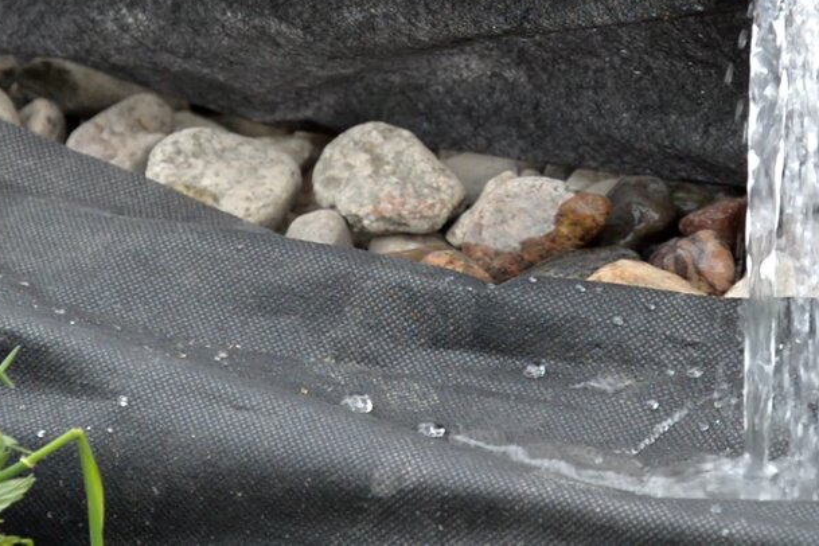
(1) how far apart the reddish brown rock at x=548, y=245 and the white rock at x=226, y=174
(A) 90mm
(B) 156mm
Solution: (A)
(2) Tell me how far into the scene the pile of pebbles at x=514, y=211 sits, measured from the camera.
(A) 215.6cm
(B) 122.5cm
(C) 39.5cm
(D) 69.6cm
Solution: (D)
